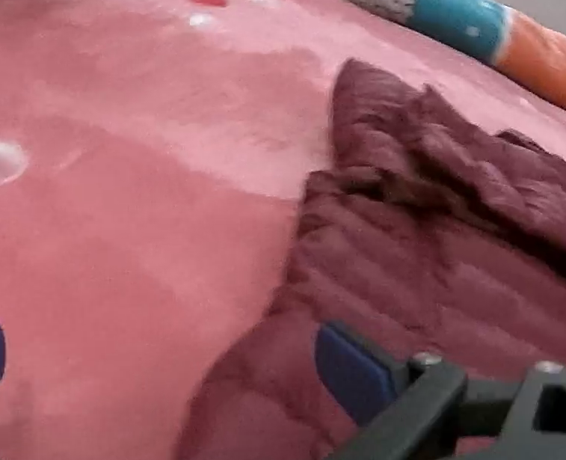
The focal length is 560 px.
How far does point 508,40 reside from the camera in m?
1.036

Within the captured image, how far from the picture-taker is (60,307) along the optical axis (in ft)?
0.690

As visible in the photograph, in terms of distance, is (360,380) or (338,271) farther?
(338,271)

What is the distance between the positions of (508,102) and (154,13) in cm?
55.7

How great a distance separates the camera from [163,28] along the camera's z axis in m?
0.531

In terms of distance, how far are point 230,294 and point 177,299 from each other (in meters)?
0.028

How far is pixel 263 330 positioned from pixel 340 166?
0.207 meters

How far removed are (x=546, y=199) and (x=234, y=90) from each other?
27.5cm

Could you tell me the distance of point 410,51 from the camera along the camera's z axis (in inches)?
32.30

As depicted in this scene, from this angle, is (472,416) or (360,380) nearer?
(472,416)

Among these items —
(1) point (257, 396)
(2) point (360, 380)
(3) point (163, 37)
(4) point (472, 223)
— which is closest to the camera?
(2) point (360, 380)

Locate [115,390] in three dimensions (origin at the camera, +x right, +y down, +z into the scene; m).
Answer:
(-0.059, 0.059, 0.191)

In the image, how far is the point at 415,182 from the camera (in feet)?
1.191

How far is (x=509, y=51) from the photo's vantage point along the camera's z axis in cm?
103.6

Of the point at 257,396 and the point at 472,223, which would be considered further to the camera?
the point at 472,223

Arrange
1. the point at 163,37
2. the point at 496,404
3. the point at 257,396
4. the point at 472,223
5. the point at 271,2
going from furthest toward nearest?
the point at 271,2, the point at 163,37, the point at 472,223, the point at 257,396, the point at 496,404

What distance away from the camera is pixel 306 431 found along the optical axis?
18.0cm

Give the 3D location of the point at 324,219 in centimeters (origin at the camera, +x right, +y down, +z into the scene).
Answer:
(2.3, -0.5, 30.1)

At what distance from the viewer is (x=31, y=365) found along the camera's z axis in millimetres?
184

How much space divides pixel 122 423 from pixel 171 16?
497 millimetres

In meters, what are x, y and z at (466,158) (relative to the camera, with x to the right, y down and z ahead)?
(0.129, -0.047, 0.373)

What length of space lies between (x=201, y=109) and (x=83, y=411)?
11.30 inches

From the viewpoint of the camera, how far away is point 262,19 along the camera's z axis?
659 millimetres
